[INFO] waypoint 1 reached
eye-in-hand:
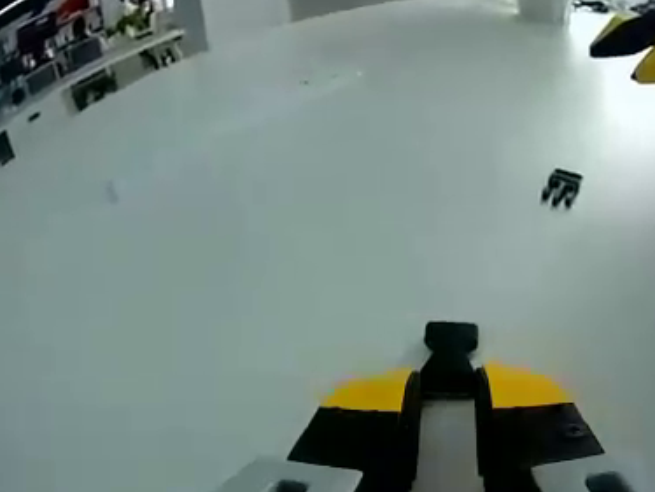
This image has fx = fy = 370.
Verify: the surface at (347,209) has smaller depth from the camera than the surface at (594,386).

no

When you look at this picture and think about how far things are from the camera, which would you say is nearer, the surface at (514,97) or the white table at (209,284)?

the white table at (209,284)

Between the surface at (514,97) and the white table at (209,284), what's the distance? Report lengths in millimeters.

304 mm

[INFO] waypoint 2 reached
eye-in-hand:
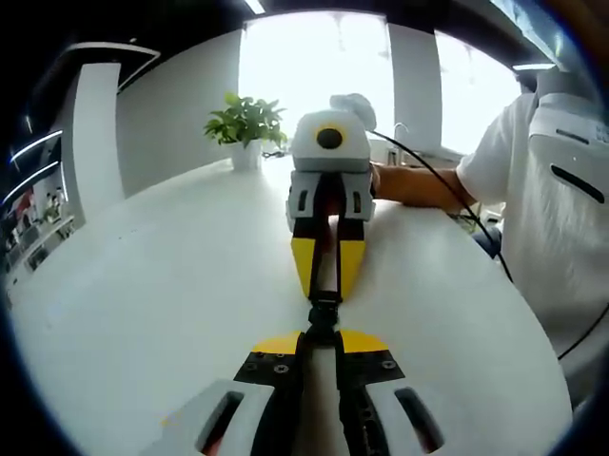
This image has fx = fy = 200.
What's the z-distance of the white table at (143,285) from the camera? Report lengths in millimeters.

166 mm

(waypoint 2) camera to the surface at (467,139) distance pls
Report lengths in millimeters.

1689 mm

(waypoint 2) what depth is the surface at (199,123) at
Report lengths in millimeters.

1760 mm

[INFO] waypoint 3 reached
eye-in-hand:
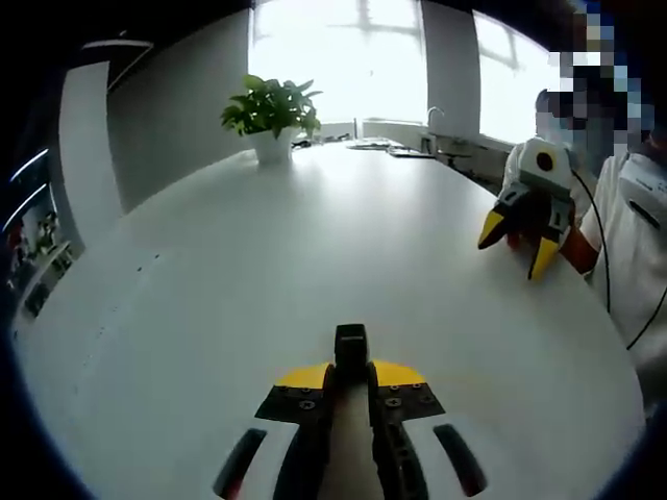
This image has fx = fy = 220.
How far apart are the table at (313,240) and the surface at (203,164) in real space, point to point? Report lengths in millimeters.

2306 mm

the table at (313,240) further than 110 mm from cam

yes

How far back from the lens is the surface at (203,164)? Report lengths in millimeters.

1787 mm

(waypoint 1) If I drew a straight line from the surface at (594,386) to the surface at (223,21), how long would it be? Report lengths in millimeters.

2631 mm

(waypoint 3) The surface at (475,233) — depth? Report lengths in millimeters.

258 mm

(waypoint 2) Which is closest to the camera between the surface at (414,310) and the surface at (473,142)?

the surface at (414,310)

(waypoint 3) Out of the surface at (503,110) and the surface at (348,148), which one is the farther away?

the surface at (503,110)

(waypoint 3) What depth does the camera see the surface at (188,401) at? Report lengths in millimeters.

99 mm

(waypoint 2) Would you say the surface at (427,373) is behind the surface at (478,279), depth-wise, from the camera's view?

no

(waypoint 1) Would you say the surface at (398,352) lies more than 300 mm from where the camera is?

no

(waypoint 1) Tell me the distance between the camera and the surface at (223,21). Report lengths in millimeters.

2096 mm

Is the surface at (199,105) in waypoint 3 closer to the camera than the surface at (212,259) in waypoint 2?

no

